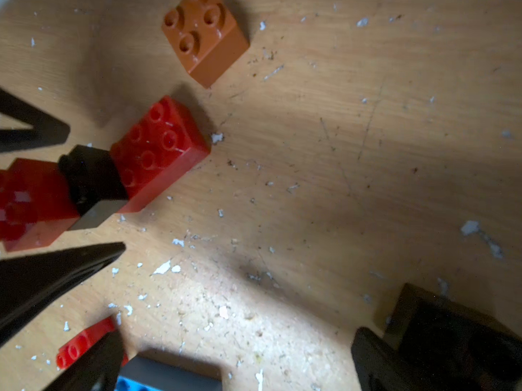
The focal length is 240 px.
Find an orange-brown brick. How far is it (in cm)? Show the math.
Position in the image: (203, 33)
Edges: (176, 53), (233, 16)
Size in the image = √((233 - 176)² + (53 - 16)²) = 68 px
Real size ≈ 3.2 cm
Depth = focal length · real size / size in the image = 240 · 3.2 / 68 = 11.3 cm
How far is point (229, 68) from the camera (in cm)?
13.3
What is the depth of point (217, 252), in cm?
13.6
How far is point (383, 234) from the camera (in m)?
0.105
